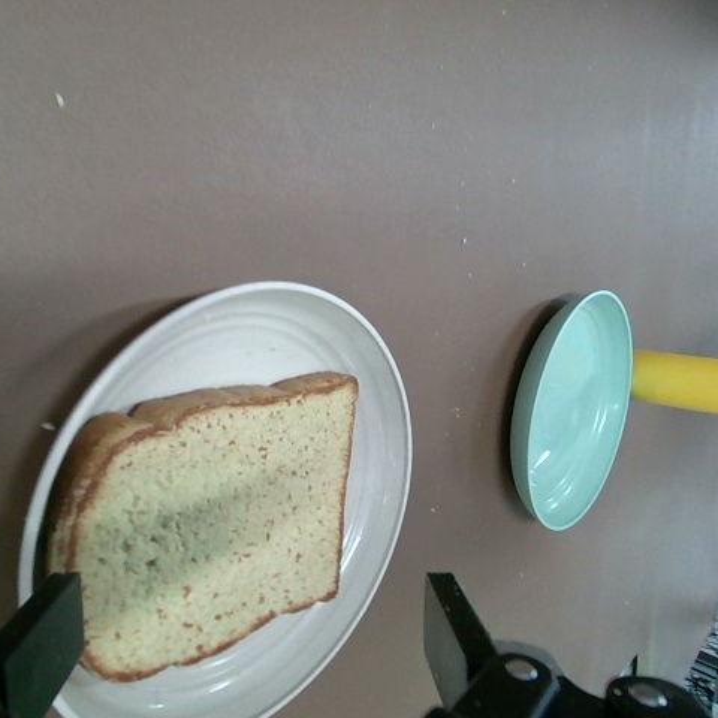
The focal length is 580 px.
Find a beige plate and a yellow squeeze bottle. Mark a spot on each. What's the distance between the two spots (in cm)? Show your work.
Beige plate: at (385, 434), depth ≈ 30.7 cm
Yellow squeeze bottle: at (699, 383), depth ≈ 51.5 cm
Offset across the image ≈ 31.6 cm
Depth offset = 51.5 - 30.7 = 20.8 cm
Total distance = √(offset across the image² + depth offset²) = √(31.6² + 20.8²) = 37.8 cm
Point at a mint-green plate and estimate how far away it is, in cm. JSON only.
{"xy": [572, 412], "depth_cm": 51.2}
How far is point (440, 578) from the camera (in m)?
0.144
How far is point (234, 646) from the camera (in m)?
0.272
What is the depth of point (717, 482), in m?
1.055
